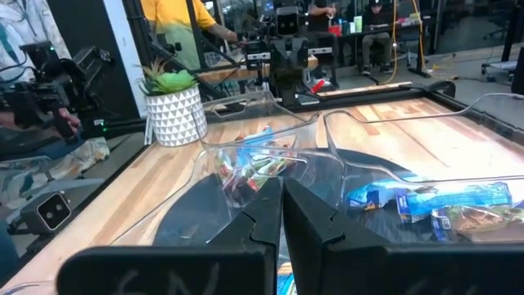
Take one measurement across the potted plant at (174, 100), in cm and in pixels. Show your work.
Real size ~ 12.1 cm
Endpoints: (147, 107), (199, 95)
Apparent size = sqrt((199 - 147)**2 + (107 - 95)**2) = 53 px
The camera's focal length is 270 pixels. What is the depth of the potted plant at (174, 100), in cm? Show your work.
Distance from the camera = focal length * real size / apparent size = 270 * 12.1 / 53 = 61.6 cm
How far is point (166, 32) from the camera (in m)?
1.87
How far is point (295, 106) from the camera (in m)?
0.74
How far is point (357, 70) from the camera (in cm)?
433.1
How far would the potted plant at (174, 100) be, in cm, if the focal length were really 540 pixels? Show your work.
Distance from the camera = focal length * real size / apparent size = 540 * 12.1 / 53 = 123.3 cm
